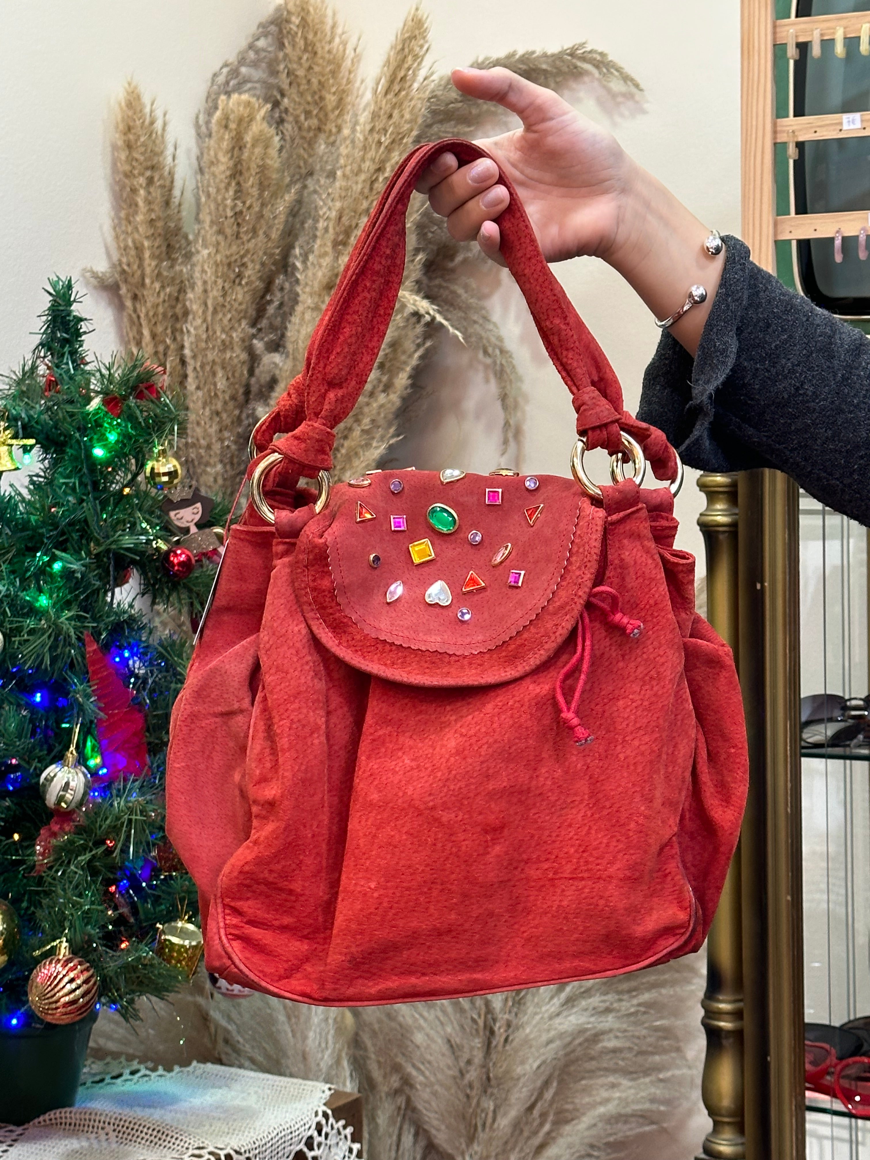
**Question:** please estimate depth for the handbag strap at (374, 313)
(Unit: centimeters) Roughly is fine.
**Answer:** Roughly 95 centimeters.

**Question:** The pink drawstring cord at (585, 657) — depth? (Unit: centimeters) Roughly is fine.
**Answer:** I'd estimate 92 centimeters.

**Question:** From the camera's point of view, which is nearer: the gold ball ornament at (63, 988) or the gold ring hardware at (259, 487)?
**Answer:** The gold ring hardware sits closer.

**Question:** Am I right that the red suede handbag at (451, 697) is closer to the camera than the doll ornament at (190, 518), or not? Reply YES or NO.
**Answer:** YES

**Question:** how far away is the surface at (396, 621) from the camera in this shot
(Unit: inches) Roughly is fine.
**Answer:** Maybe 37 inches.

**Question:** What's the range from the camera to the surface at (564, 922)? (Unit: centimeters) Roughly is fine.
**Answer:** Its depth is about 90 centimeters.

